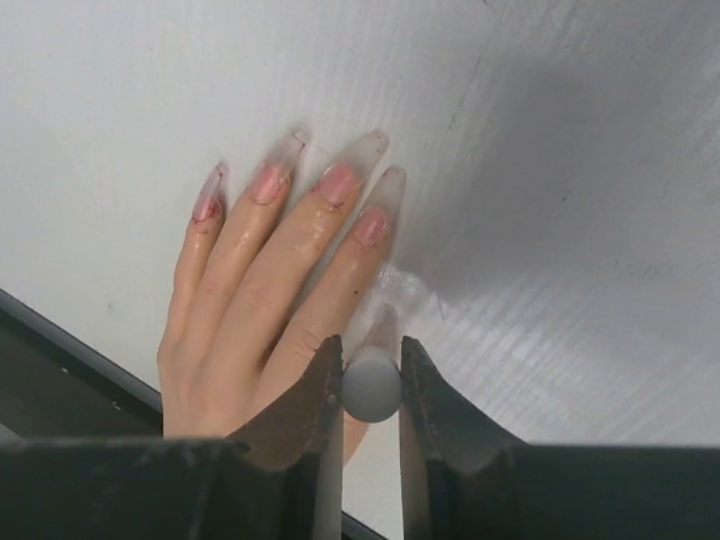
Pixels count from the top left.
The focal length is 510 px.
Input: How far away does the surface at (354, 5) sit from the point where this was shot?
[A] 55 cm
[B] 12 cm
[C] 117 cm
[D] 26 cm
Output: B
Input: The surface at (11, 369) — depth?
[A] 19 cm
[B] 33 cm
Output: B
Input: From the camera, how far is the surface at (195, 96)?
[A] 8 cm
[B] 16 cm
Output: B
